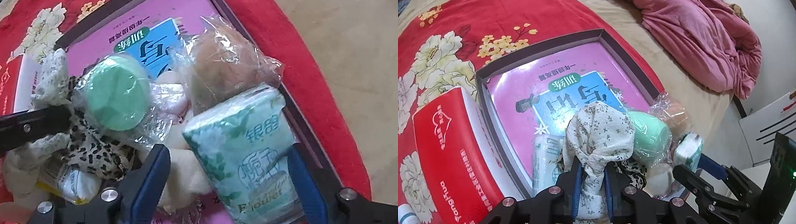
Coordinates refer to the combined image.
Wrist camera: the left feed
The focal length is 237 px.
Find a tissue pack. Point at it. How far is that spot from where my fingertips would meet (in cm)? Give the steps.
Where the fingertips would meet: pixel (232, 151), depth ≈ 12.9 cm
Tissue pack: pixel (248, 148), depth ≈ 11.0 cm
Ahead = object depth - fingertip depth = 11.0 - 12.9 = -1.9 cm
Right of the fingertips ≈ 0.8 cm
Down from the fingertips ≈ -0.7 cm
Total distance = √(ahead² + right² + down²) = √((-1.9)² + 0.8² + (-0.7)²) = 2.2 cm
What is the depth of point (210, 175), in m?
0.115
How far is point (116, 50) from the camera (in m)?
0.259
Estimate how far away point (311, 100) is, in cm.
17.4
